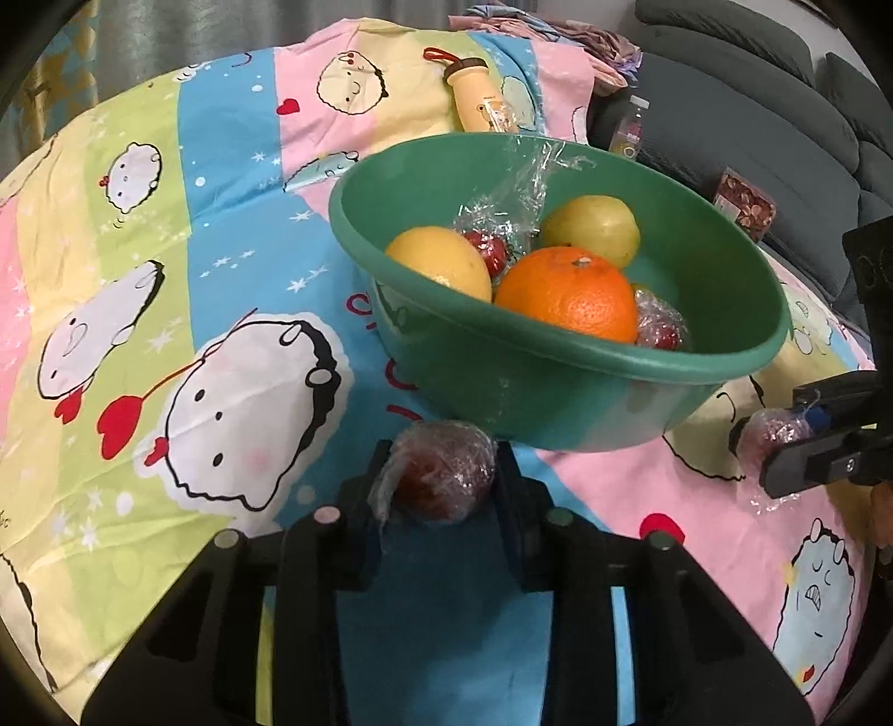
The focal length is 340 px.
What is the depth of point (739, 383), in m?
0.149
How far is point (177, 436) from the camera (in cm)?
12.1
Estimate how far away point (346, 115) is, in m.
0.304
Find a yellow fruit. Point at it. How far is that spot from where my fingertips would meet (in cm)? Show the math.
Where the fingertips would meet: at (447, 454), depth ≈ 13.1 cm
Yellow fruit: at (438, 253), depth ≈ 13.2 cm
Ahead = object depth - fingertip depth = 13.2 - 13.1 = 0.1 cm
Right of the fingertips ≈ -0.3 cm
Down from the fingertips ≈ -7.9 cm
Straight-line distance = √(ahead² + right² + down²) = √(0.1² + (-0.3)² + (-7.9)²) = 7.9 cm
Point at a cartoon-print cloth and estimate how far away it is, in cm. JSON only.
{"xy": [196, 374], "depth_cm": 14.5}
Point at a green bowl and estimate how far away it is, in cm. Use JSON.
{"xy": [531, 381], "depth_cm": 8.1}
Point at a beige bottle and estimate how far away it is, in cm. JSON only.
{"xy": [481, 106], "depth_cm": 34.0}
